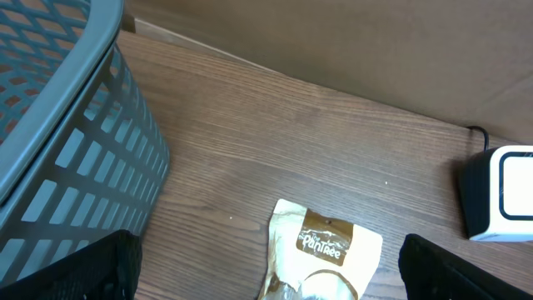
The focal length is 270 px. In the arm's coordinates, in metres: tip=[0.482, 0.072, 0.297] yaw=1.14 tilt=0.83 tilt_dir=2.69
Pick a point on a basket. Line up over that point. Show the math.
Basket: pixel (84, 149)
Going straight down, the gripper lands at: (259, 255)
Error right in the picture: about -0.125 m
Error up in the picture: about 0.065 m
Picture right, in the arm's axes = (cos(yaw), sin(yaw)) = (cos(1.14), sin(1.14)) = (0.418, 0.909)
Picture up, in the arm's axes = (-sin(yaw), cos(yaw)) = (-0.909, 0.418)
Move = error right * picture right + error up * picture up = -0.125 * (0.418, 0.909) + 0.065 * (-0.909, 0.418) = (-0.111, -0.086) m
Goal = tip + move = (0.482, 0.072) + (-0.111, -0.086) = (0.371, -0.014) m
Distance to move = sqrt((-0.111)^2 + (-0.086)^2) = 0.140 m
Lined up to begin with (within 0.02 m)? 0.140 >= 0.02, so no
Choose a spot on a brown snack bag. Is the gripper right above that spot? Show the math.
Brown snack bag: pixel (325, 250)
Going straight down, the gripper lands at: (259, 255)
Error right in the picture: about 0.086 m
Error up in the picture: about 0.007 m
Picture right, in the arm's axes = (cos(yaw), sin(yaw)) = (cos(1.14), sin(1.14)) = (0.418, 0.909)
Picture up, in the arm's axes = (-sin(yaw), cos(yaw)) = (-0.909, 0.418)
Move = error right * picture right + error up * picture up = 0.086 * (0.418, 0.909) + 0.007 * (-0.909, 0.418) = (0.030, 0.081) m
Goal = tip + move = (0.482, 0.072) + (0.030, 0.081) = (0.512, 0.153) m
Distance to move = sqrt(0.030^2 + 0.081^2) = 0.086 m
Lined up (within 0.02 m)? 0.086 >= 0.02, so no
